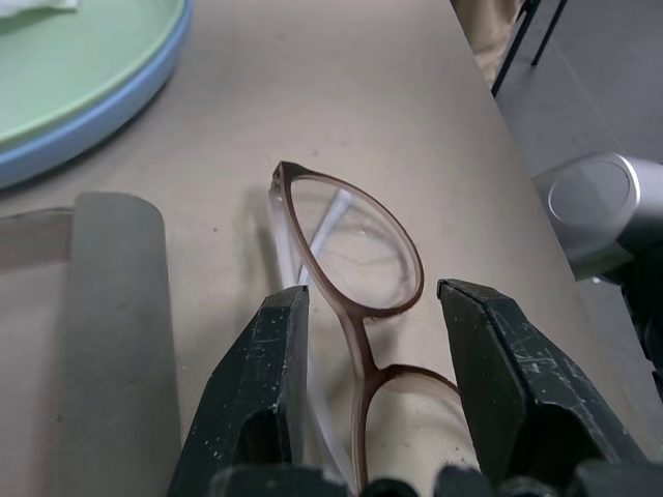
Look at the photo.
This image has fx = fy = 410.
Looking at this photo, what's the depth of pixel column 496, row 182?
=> Approximately 14.7 cm
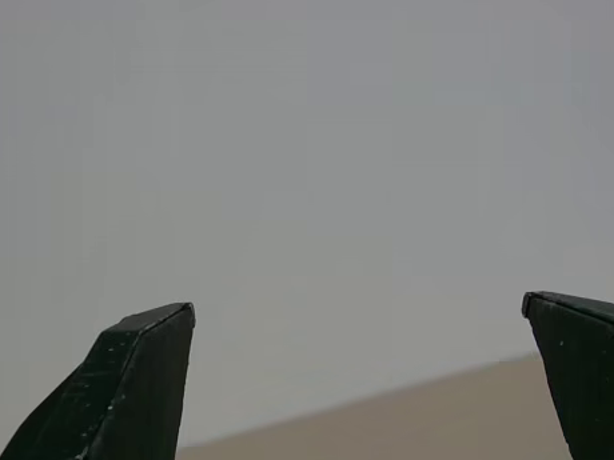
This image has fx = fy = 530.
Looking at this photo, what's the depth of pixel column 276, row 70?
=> Approximately 55.1 cm
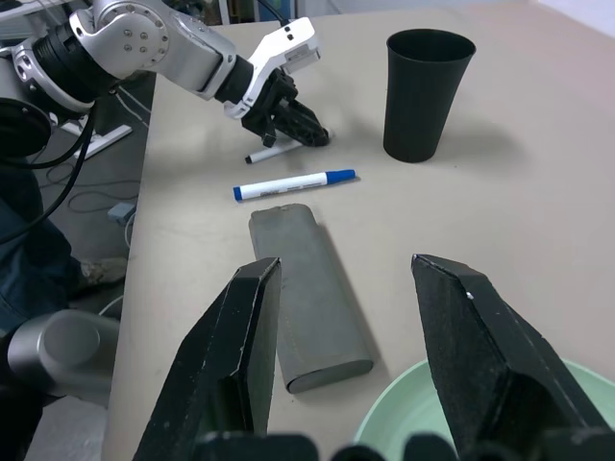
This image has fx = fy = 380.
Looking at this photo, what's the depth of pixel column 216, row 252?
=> Approximately 33.2 cm
